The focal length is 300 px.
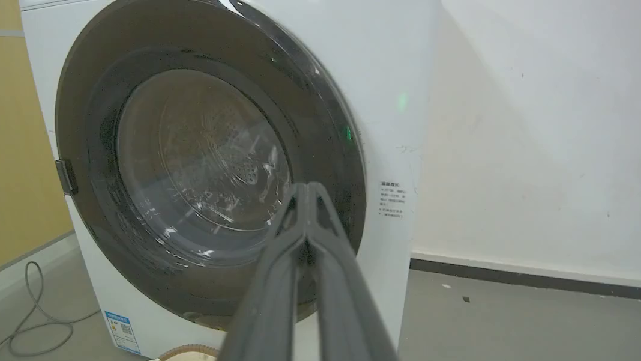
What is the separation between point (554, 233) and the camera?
838 mm

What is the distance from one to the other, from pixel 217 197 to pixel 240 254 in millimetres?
105

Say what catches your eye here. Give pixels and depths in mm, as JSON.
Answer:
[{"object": "white wall", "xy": [550, 112], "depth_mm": 730}, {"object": "door", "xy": [98, 81], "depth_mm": 387}]

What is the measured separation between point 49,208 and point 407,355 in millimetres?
1235

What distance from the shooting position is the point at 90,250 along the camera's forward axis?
0.546m

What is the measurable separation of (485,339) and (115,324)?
2.873 feet

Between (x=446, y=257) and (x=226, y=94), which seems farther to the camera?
(x=446, y=257)

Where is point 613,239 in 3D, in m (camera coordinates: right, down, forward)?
(0.794, 0.160, 0.810)

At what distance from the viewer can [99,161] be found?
449mm

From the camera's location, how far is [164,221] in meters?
0.510

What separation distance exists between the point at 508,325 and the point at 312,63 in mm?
847

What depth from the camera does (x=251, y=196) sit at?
47.8 centimetres

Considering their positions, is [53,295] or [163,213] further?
[53,295]

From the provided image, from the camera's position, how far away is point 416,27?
0.301 metres

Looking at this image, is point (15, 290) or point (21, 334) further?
point (15, 290)

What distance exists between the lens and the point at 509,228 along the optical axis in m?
0.858

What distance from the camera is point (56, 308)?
80.0 centimetres

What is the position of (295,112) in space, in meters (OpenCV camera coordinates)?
(-0.029, -0.078, 0.334)
